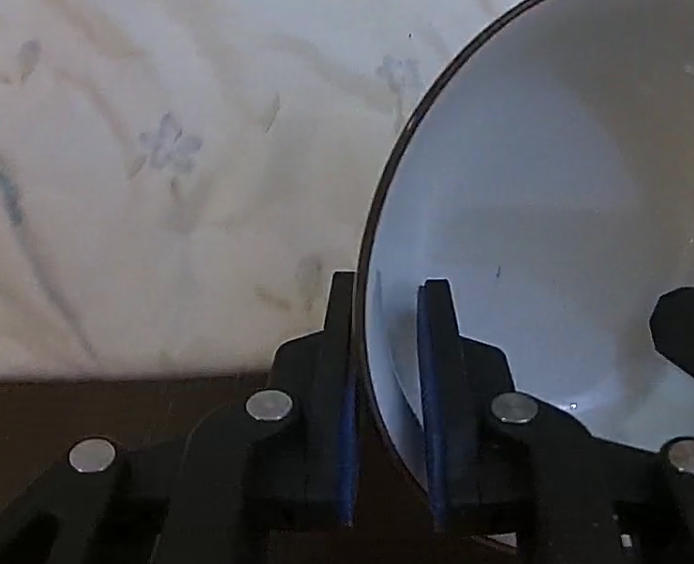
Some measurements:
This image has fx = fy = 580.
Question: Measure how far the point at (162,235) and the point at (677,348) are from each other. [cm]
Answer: 16 cm

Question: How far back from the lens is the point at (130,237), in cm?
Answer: 19 cm

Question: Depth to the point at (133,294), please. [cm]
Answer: 20 cm

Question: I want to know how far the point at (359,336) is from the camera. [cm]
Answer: 10 cm

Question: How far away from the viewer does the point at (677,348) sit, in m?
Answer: 0.13 m

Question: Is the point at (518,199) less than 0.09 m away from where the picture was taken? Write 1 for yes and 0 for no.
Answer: 0

